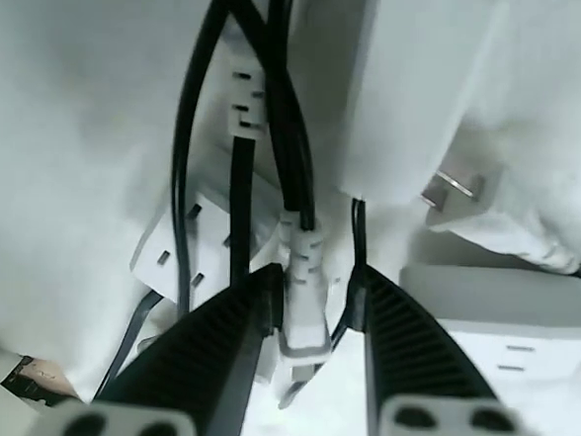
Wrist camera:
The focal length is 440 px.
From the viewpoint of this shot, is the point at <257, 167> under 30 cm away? yes
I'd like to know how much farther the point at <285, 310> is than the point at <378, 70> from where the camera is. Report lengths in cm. The point at <285, 310> is farther by 4.8 cm.
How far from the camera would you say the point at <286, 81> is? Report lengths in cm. The point at <286, 81> sits about 10.0 cm away.
